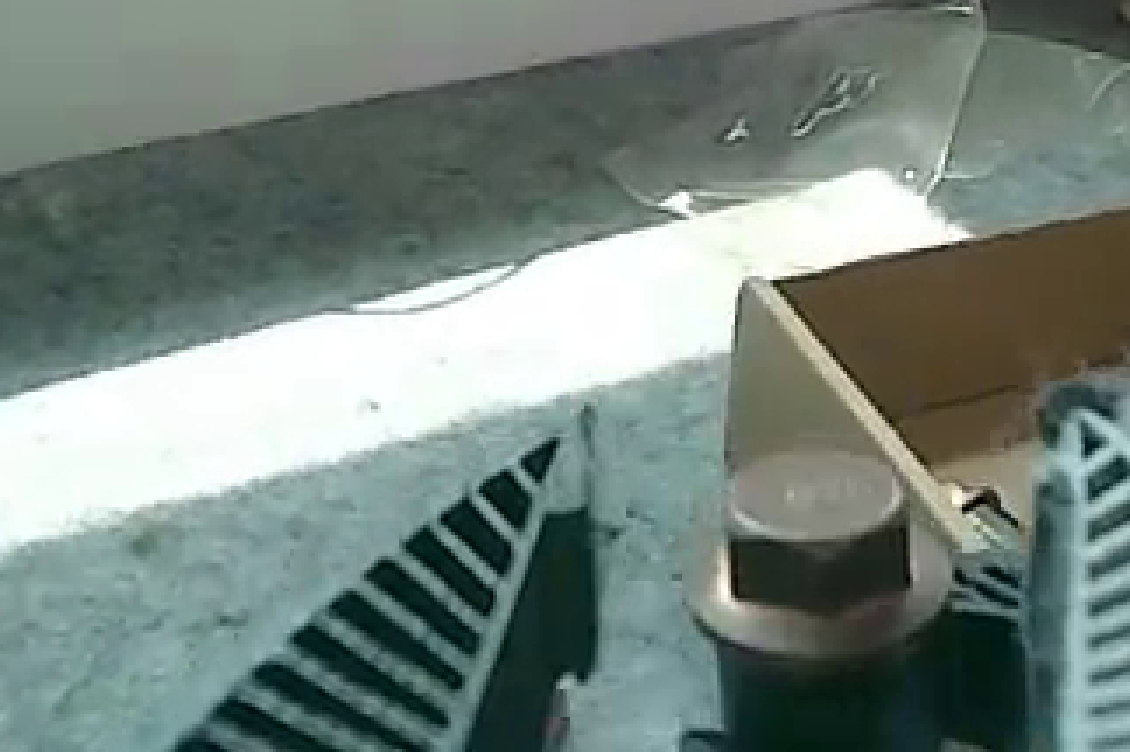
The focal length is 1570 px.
How wide must the gripper open to fit around the bolt at pixel (816, 519)? (in centimetres)

Approximately 1.5cm.

Estimate the camera's range to the bolt at pixel (816, 519). (in centimetres)

Approximately 12.6cm.

